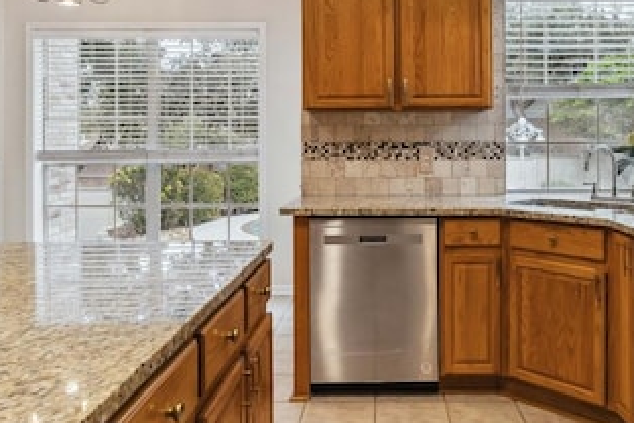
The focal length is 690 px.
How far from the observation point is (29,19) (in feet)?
18.6

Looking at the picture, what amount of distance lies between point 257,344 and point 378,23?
7.07ft

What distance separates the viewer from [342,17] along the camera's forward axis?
11.9ft

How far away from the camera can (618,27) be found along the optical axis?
390 centimetres

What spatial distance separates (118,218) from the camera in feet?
19.0

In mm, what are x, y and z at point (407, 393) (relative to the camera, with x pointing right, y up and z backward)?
(453, -887, -3451)

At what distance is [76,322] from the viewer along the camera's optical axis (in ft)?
4.18

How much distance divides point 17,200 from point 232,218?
5.68 feet

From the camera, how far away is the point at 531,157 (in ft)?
13.3

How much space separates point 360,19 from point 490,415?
2063 mm

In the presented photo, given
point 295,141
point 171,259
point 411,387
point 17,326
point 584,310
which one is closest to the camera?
point 17,326

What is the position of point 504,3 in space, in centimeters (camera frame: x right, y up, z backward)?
(111, 123, -394)

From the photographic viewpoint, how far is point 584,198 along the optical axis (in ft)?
12.5

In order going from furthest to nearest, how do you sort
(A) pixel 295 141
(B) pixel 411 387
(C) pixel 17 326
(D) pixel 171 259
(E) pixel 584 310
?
(A) pixel 295 141 > (B) pixel 411 387 > (E) pixel 584 310 > (D) pixel 171 259 > (C) pixel 17 326

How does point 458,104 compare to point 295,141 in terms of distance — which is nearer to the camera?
point 458,104

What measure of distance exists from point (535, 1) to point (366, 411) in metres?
2.51

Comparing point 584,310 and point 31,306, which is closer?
point 31,306

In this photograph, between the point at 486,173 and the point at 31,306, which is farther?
the point at 486,173

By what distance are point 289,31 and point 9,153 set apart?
2.45 m

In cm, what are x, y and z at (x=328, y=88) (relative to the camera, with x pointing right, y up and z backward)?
(7, 66, -368)

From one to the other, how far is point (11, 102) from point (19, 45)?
0.46m

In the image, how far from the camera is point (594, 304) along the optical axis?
289 centimetres

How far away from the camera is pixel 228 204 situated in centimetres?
563
